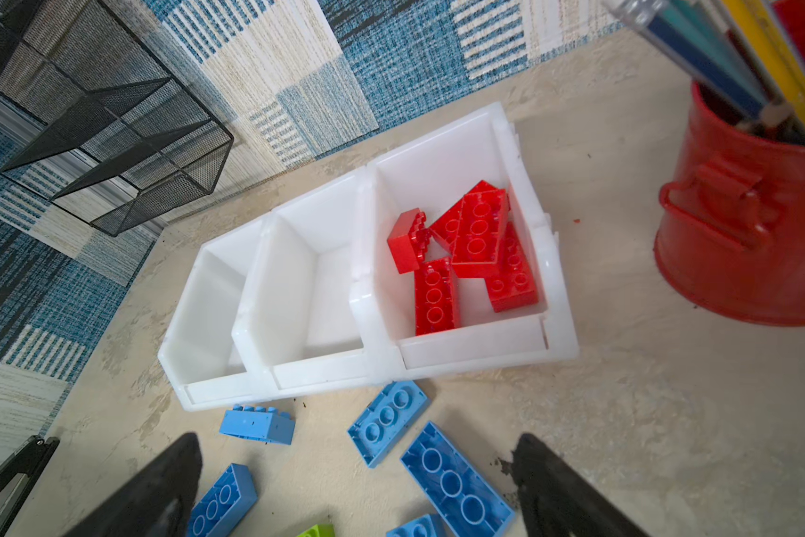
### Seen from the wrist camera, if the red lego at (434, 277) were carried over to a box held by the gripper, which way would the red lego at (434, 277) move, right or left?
Left

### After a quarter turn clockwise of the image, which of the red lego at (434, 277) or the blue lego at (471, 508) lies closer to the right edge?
The red lego

